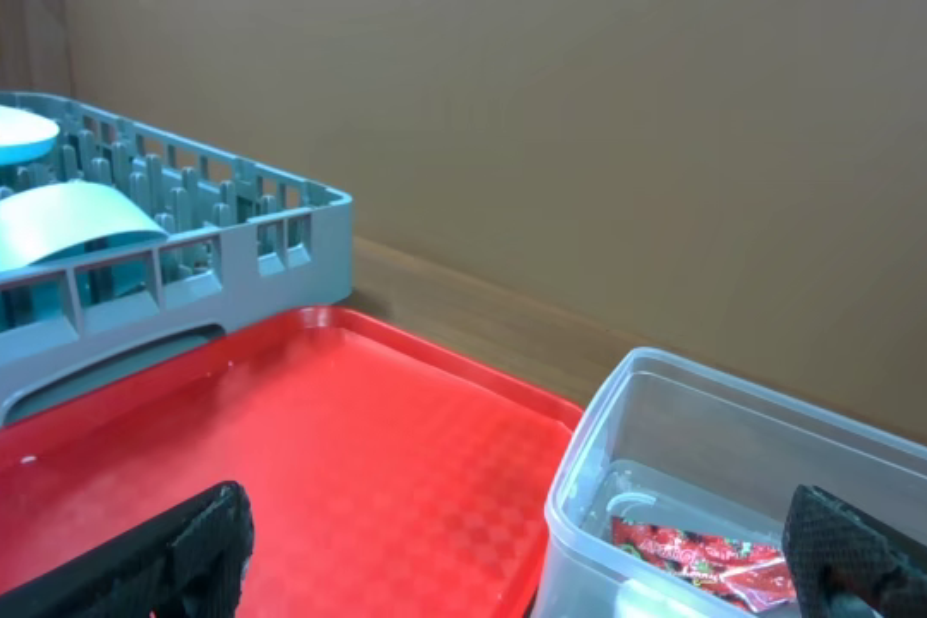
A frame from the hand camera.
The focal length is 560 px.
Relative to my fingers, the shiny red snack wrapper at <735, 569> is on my right.
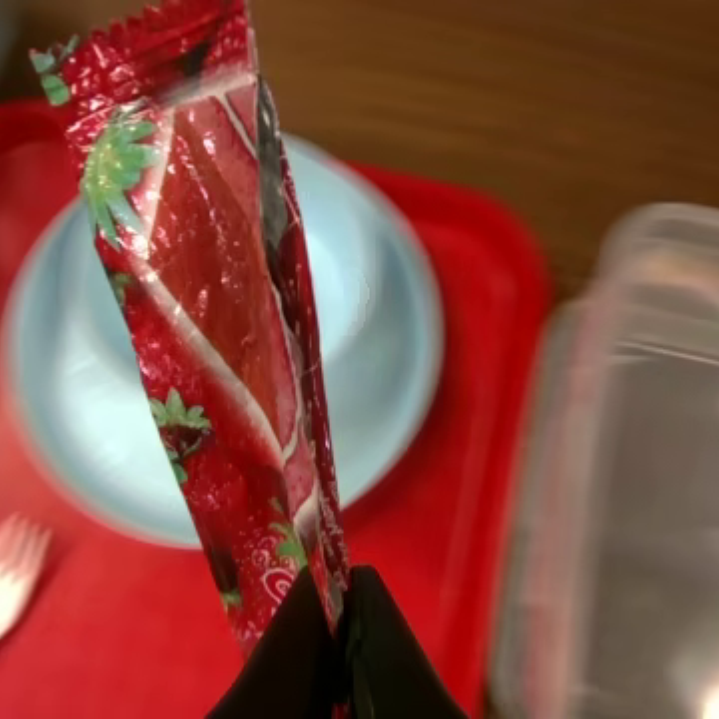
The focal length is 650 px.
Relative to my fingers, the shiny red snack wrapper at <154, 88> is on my left.
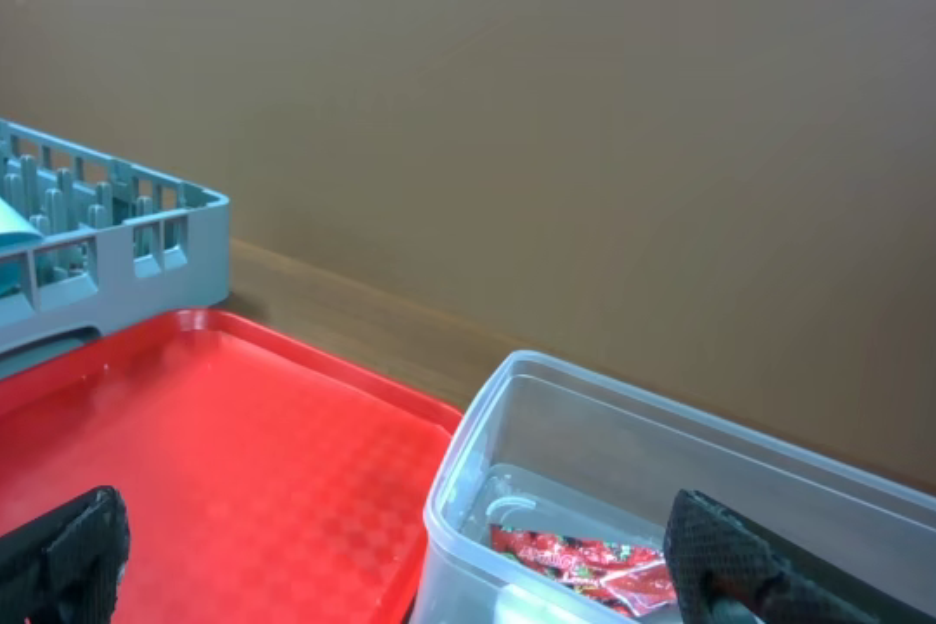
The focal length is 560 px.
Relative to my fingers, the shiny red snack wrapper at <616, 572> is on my right.
